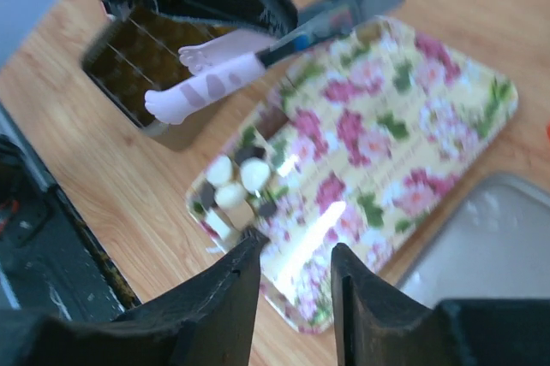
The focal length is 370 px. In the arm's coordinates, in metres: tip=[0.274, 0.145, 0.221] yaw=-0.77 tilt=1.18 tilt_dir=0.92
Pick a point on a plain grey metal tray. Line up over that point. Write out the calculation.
Plain grey metal tray: pixel (517, 247)
Going straight down, the gripper lands at: (370, 283)
Offset right in the picture ≈ 0.123 m
Offset up in the picture ≈ 0.025 m
Picture right, in the arm's axes = (cos(yaw), sin(yaw)) = (cos(-0.77), sin(-0.77)) = (0.718, -0.696)
Picture up, in the arm's axes = (-sin(yaw), cos(yaw)) = (0.696, 0.718)
Move = offset right × picture right + offset up × picture up = 0.123 × (0.718, -0.696) + 0.025 × (0.696, 0.718) = (0.106, -0.068) m
Target = tip + move = (0.274, 0.145) + (0.106, -0.068) = (0.380, 0.077) m
Distance to move = √(0.106² + (-0.068)²) = 0.126 m
Already lined up (within 0.02 m)? 0.126 ≥ 0.02, so no
